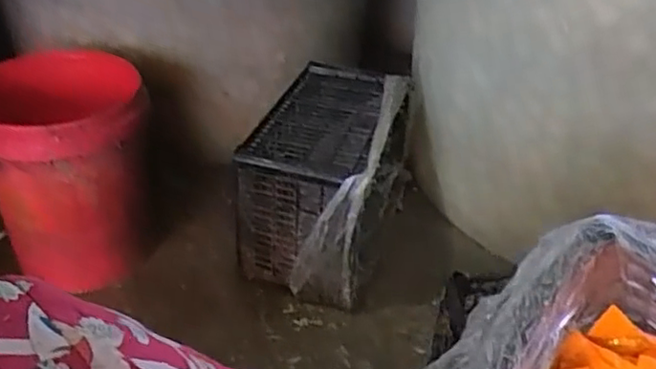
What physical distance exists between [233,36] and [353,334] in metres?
0.730

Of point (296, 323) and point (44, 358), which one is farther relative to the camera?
point (296, 323)

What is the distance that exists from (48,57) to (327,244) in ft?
2.133

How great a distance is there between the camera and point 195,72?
5.031ft

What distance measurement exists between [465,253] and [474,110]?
0.350 m

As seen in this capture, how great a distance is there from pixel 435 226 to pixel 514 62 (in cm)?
49.4

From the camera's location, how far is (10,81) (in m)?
1.249

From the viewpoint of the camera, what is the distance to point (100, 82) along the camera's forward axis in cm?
123.6

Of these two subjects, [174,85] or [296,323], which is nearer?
[296,323]

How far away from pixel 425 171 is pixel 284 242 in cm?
46.1

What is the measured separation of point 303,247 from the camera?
1.195 metres

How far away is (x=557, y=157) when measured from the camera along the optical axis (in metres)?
1.196

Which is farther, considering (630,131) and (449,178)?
(449,178)

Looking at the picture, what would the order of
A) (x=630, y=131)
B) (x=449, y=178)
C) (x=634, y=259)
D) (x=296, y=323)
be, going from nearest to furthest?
(x=634, y=259) → (x=630, y=131) → (x=296, y=323) → (x=449, y=178)

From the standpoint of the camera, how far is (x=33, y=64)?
124.4cm

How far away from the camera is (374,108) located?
134.0 centimetres

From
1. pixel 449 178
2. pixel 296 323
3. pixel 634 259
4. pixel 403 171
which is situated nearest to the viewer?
pixel 634 259

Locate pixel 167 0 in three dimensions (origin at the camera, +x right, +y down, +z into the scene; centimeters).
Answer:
(-35.9, -41.3, 142.6)

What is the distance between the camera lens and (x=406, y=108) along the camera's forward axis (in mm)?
1474

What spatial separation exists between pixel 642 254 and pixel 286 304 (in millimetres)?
806

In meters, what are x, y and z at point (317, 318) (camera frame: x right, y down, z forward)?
(-0.019, 0.258, 1.220)

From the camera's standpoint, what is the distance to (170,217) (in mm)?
1492

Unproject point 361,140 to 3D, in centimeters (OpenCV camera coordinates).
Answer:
(6.4, -8.4, 120.4)
